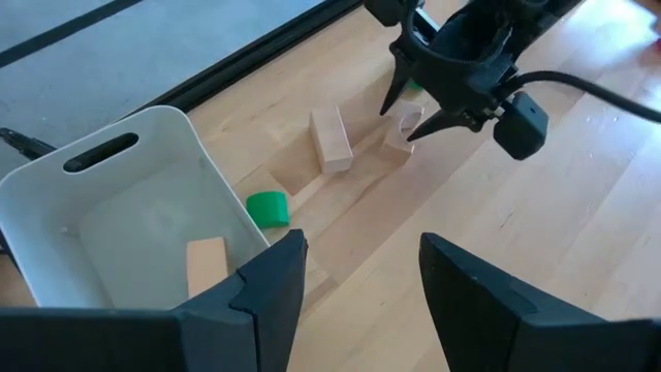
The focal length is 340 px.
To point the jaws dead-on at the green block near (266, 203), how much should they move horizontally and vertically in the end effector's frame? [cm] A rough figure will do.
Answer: Move 7 cm left and 6 cm down.
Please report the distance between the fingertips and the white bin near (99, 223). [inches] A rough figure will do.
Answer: It's 12 in.
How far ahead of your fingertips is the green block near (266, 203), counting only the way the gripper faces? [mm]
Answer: About 194 mm, forward only.
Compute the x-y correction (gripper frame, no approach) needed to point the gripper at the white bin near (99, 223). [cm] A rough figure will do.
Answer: Go 22 cm left and 8 cm down.
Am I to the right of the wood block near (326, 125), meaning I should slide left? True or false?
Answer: true
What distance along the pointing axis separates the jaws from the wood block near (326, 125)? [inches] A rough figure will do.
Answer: 10 in forward.
